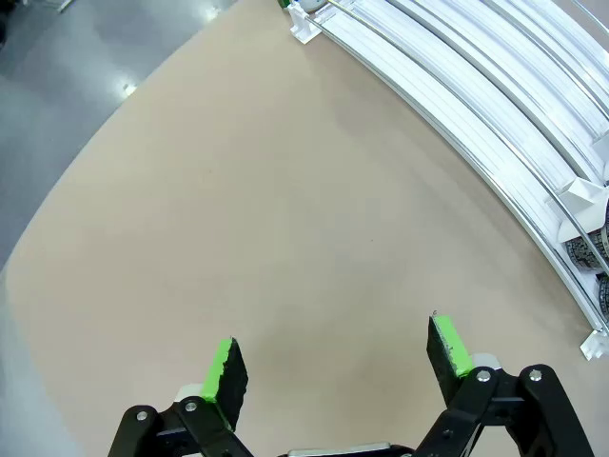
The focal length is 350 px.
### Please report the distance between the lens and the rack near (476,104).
23.1 centimetres

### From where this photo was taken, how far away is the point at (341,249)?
24.7 centimetres

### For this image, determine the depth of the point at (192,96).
29.1 centimetres

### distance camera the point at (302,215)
25.6 centimetres

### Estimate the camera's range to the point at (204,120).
28.4 centimetres

